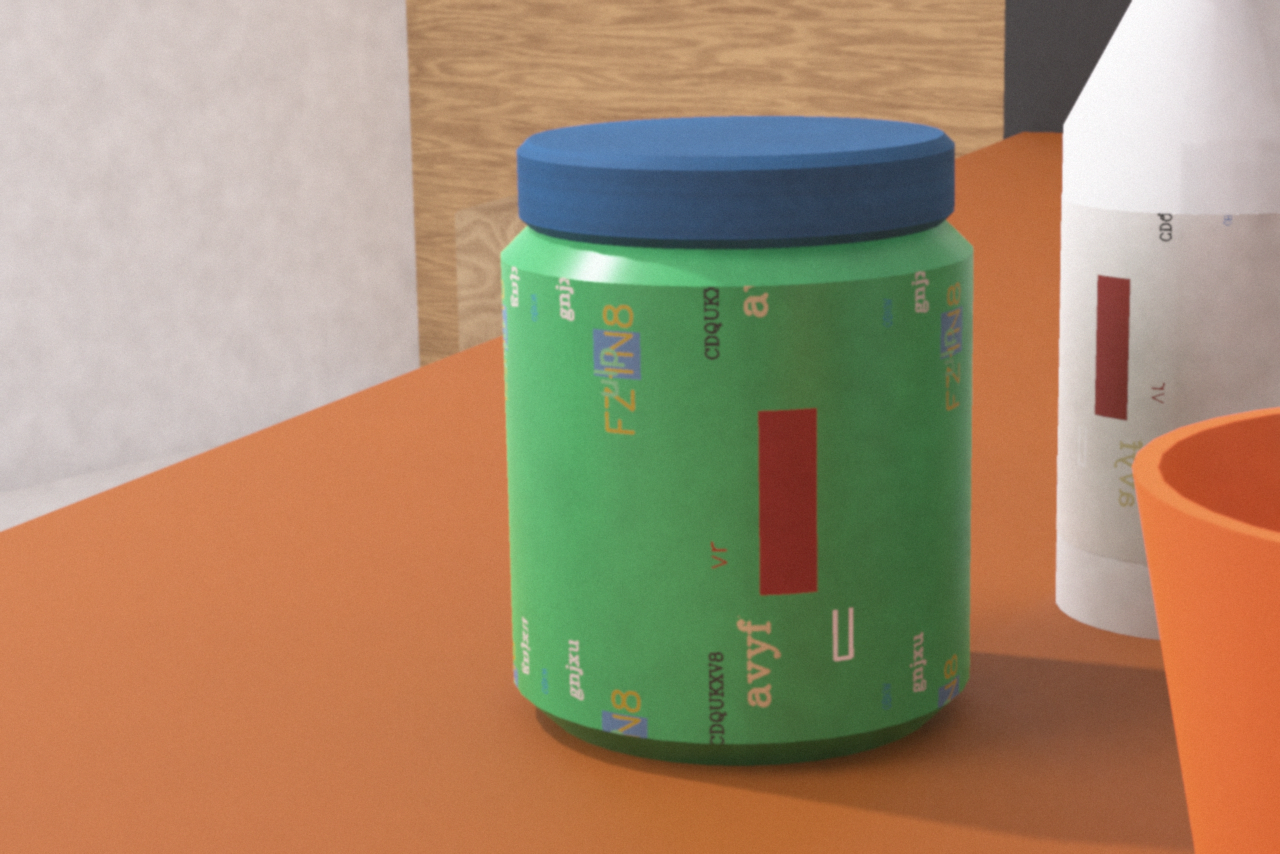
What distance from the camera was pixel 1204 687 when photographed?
280mm

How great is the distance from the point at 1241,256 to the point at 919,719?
11.1cm

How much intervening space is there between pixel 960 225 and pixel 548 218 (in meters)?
0.68

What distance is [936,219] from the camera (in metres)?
0.41

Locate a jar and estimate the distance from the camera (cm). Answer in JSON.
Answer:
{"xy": [739, 435], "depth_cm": 39.7}

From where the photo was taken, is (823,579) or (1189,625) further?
(823,579)

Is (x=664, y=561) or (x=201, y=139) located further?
(x=201, y=139)

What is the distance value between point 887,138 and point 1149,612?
0.12m

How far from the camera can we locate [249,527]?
57.9 cm

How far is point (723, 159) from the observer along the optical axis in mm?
393

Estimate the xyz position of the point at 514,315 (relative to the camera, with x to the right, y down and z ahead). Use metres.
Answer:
(-0.021, -0.019, 0.419)

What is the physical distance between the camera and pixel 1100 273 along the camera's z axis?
1.557ft

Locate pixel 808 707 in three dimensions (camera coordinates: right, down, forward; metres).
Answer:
(0.028, 0.046, 0.408)

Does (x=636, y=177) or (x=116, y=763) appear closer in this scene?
(x=636, y=177)

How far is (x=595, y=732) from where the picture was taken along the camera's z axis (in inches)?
16.49

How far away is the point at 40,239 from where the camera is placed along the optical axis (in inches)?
158.88

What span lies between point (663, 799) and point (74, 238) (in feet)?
12.53

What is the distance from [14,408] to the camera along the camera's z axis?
4.04 metres
